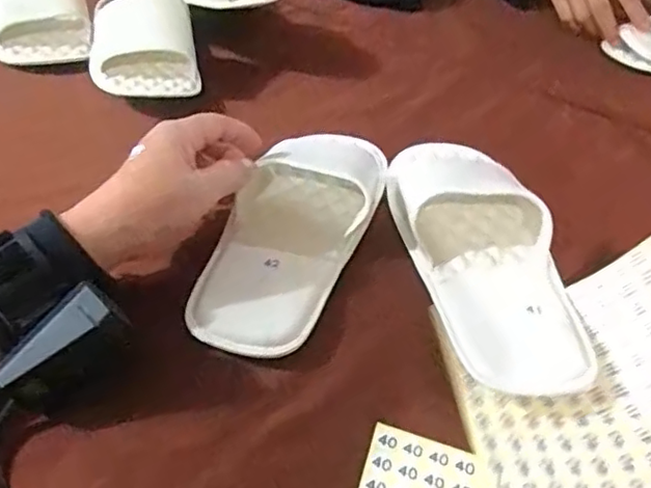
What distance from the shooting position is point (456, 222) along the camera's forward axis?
0.47 meters

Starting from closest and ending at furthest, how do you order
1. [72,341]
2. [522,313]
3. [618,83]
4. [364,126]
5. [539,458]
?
[72,341] < [539,458] < [522,313] < [364,126] < [618,83]

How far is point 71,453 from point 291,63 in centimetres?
49.0

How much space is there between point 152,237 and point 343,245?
13.9 cm

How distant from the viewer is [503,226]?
18.89 inches

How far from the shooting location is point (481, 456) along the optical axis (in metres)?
0.35

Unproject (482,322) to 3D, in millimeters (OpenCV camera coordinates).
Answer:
(97, 49, 409)

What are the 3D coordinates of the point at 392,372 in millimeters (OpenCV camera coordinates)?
(40, 77, 391)

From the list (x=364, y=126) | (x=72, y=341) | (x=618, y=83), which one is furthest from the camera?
(x=618, y=83)

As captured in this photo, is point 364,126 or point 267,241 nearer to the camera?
point 267,241

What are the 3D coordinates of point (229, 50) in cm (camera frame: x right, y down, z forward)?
(-10.2, -20.5, 67.5)

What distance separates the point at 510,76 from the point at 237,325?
0.47m

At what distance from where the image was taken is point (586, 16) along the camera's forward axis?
2.589 feet

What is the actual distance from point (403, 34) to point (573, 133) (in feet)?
0.84

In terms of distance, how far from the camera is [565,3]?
795 millimetres

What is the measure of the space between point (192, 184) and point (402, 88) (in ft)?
1.15

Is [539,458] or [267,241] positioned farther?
[267,241]

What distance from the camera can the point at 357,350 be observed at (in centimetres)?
40.2

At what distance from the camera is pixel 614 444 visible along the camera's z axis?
36.2cm

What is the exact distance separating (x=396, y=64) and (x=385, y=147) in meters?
0.18

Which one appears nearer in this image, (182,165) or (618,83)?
(182,165)

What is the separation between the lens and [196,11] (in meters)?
0.64

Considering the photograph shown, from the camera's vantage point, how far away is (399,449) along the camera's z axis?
35.0cm
